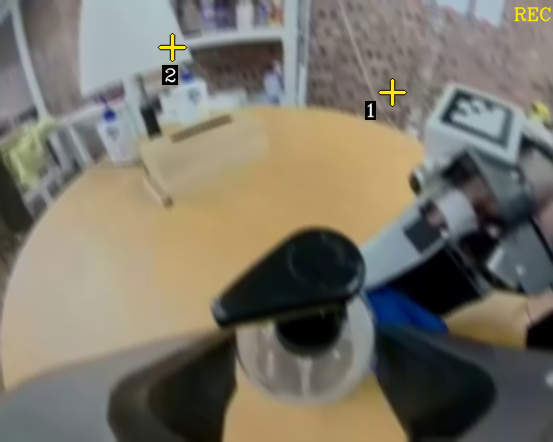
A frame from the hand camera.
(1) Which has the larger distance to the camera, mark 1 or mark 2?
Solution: mark 1
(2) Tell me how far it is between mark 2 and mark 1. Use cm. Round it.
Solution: 150 cm
